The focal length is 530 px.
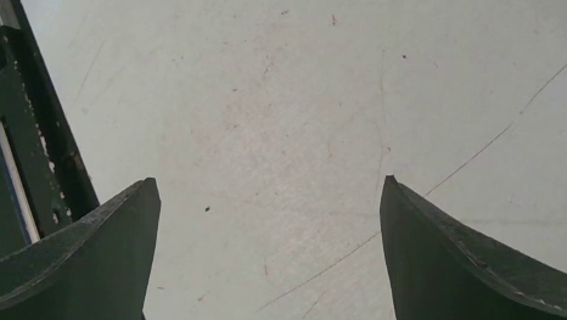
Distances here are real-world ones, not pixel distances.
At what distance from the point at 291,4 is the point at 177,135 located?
0.129 m

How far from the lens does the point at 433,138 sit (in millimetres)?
289

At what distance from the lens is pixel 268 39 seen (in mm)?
350

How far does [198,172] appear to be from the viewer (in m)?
0.376

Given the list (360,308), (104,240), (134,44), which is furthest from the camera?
(134,44)

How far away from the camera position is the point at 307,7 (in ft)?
1.100

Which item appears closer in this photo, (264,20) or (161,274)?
(264,20)

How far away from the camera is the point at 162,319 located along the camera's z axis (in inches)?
15.25

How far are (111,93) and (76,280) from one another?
14.52 inches

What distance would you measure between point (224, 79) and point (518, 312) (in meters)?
0.317

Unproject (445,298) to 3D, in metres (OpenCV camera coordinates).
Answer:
(0.029, 0.025, 0.097)

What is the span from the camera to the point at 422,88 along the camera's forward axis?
0.293m

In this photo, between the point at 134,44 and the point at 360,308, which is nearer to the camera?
the point at 360,308

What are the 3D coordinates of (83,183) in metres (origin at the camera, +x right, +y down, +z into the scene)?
(-0.174, 0.020, 0.453)

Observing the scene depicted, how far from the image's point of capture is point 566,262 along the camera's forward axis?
0.829 feet

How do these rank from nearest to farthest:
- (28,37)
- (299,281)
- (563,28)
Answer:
(563,28) → (299,281) → (28,37)

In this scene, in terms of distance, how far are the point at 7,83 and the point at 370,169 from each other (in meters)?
0.389

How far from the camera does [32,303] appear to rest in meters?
0.072

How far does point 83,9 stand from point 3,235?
0.227 meters

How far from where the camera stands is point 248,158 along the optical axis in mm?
354

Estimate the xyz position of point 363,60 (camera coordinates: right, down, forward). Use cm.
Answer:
(4.8, -6.0, 31.3)

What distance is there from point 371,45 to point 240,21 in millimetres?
103

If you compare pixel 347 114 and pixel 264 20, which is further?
pixel 264 20
